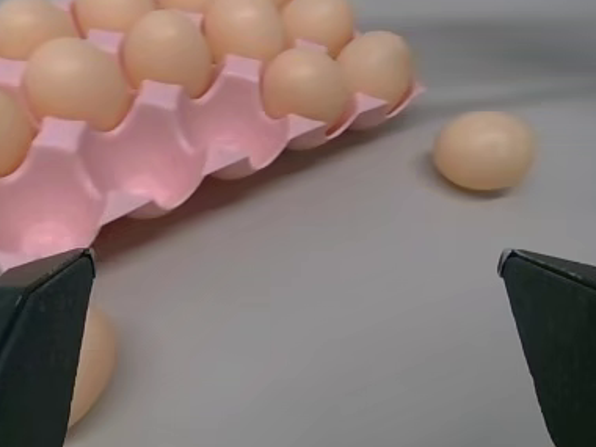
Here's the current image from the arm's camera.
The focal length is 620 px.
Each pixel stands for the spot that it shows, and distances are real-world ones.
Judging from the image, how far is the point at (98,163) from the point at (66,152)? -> 1.4 centimetres
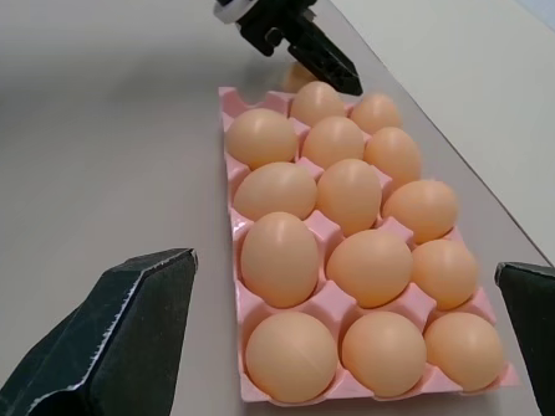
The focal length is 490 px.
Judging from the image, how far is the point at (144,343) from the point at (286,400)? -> 14.2 centimetres
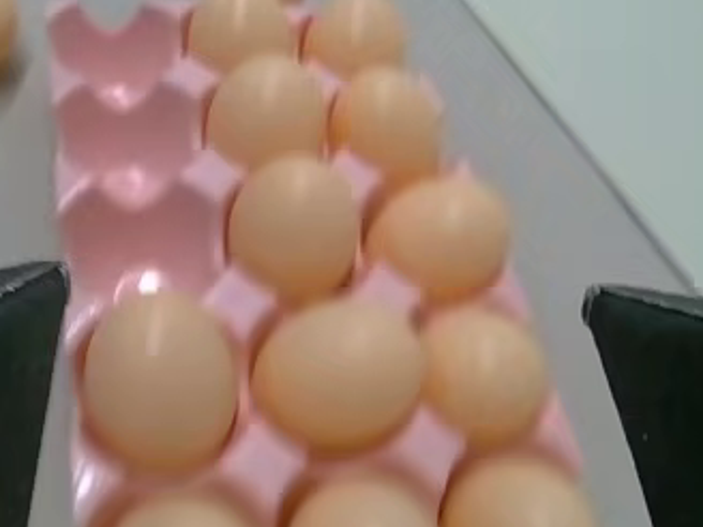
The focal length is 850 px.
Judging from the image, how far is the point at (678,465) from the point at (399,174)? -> 20.7 centimetres
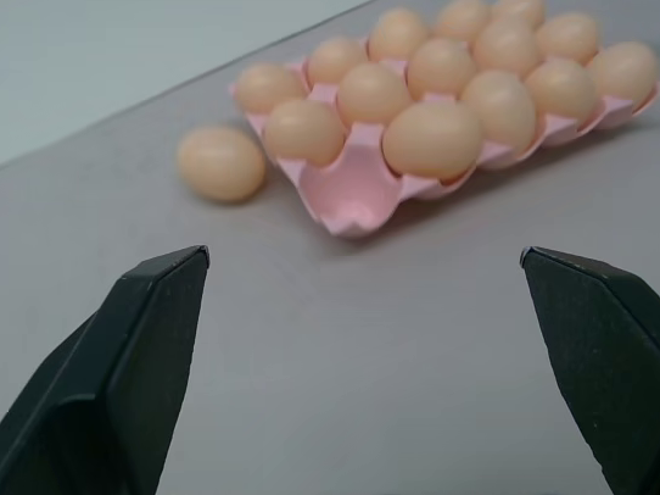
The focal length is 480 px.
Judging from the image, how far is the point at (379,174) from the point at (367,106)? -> 4.0 centimetres
